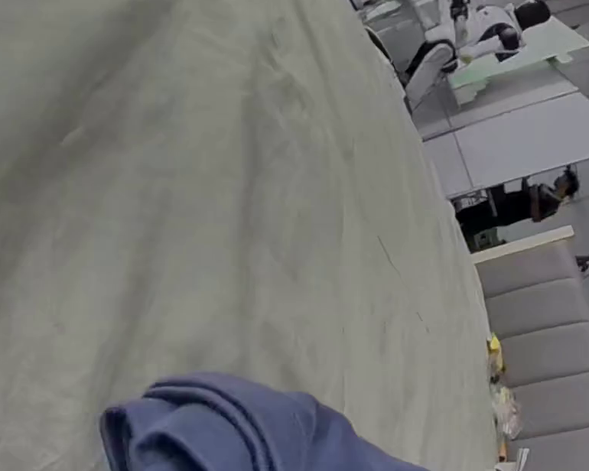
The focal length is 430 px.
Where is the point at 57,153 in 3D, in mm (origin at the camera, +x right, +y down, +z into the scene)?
(-77, -30, 129)

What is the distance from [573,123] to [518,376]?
2.631 m

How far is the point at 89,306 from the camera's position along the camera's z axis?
4.73 inches

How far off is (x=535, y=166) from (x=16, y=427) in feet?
10.623

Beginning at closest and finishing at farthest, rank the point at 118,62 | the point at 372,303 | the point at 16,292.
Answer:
the point at 16,292
the point at 118,62
the point at 372,303

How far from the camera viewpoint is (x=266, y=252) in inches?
9.02

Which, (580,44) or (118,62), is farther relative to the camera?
(580,44)

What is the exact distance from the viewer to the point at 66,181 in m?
0.128

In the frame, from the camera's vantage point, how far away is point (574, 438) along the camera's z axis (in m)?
0.907

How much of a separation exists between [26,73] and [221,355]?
5.12 inches

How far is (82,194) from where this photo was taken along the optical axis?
133 millimetres

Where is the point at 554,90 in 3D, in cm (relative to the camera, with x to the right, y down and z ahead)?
(225.9, -133.6, 331.1)

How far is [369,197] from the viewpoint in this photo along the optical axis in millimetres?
458

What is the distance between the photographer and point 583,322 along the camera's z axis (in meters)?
1.097

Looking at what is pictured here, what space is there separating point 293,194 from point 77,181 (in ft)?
0.565

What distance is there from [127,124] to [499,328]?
131.6 cm

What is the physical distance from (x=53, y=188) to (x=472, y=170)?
3.322 m

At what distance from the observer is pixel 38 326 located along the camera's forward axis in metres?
0.103

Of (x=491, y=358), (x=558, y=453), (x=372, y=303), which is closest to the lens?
(x=372, y=303)

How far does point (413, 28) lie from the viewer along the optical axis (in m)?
3.779

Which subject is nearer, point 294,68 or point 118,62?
point 118,62

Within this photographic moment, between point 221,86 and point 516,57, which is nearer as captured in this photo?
point 221,86

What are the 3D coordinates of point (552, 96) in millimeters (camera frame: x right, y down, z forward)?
(2187, -1252, 3252)
